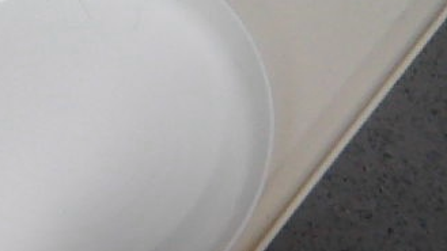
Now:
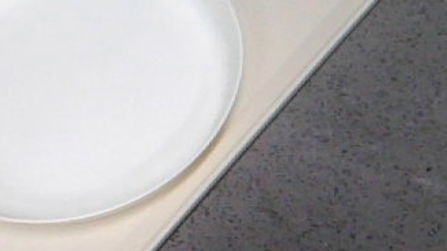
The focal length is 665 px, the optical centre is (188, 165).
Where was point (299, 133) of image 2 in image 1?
[337, 206]
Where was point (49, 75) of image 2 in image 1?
[39, 127]
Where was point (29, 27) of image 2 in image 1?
[10, 62]
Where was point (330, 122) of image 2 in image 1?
[373, 193]
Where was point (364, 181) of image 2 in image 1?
out of view
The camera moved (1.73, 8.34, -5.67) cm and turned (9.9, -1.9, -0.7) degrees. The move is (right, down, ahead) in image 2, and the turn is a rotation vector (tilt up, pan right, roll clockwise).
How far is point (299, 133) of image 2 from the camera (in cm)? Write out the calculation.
Same point in image 1: (337, 206)
Lens distortion: small
Without the rotation = (337, 206) rotated by (-9.9, 1.9, 0.7) degrees = (363, 327)
Disparity in y = 327 - 133 = 194 px
Pixels from centre = 327 - 165 = 162 px
Depth = (focal length * move down - pixels from centre * move ahead) / disparity = (665 * 8.34 - 162 * (-5.67)) / 194 = (5546.1 - (-918.54)) / 194 = 6464.64 / 194 = 33.3 cm
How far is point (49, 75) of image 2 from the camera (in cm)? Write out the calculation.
Same point in image 1: (39, 127)
Lens distortion: small
Without the rotation = (39, 127) rotated by (-9.9, 1.9, 0.7) degrees = (61, 240)
Disparity in y = 240 - 75 = 165 px
Pixels from centre = 240 - 165 = 75 px
Depth = (focal length * move down - pixels from centre * move ahead) / disparity = (665 * 8.34 - 75 * (-5.67)) / 165 = (5546.1 - (-425.25)) / 165 = 5971.35 / 165 = 36.2 cm
